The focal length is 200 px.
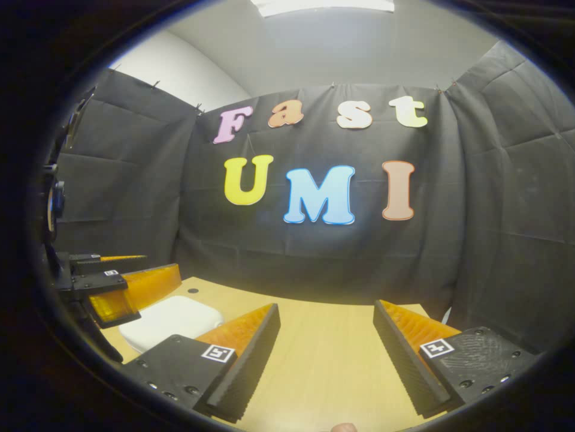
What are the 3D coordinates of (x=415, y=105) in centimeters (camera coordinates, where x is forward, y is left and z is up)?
(68.8, -64.2, 70.1)

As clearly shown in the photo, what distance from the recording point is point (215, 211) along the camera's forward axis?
3.481ft

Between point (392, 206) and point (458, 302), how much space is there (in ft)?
1.97

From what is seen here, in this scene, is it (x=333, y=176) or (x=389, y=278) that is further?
(x=333, y=176)

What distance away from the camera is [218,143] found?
1141 millimetres

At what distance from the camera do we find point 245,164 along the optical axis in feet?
3.36

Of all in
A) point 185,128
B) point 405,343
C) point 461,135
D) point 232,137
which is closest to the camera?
point 405,343

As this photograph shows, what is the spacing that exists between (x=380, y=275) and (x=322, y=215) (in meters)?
0.39

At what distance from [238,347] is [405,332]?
9.7 cm

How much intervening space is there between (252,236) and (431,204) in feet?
2.83

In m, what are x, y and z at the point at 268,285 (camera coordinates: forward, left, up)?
(0.893, 0.109, -0.391)

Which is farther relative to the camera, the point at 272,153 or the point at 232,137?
the point at 232,137

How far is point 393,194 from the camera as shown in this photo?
2.353 ft

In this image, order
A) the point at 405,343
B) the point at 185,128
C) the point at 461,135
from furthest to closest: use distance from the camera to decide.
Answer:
the point at 185,128, the point at 461,135, the point at 405,343

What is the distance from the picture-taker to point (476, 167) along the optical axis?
485 mm

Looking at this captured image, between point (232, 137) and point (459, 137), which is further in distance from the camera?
point (232, 137)

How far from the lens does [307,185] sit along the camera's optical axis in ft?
2.84

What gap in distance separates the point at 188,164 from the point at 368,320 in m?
1.49

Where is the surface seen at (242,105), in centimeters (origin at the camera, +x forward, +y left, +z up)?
(113.8, 37.0, 88.6)

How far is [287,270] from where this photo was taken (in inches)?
33.87

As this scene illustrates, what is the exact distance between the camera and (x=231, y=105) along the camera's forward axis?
1.19 meters

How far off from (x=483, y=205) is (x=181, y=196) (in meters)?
1.71

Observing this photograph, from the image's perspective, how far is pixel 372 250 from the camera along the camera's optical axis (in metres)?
0.73
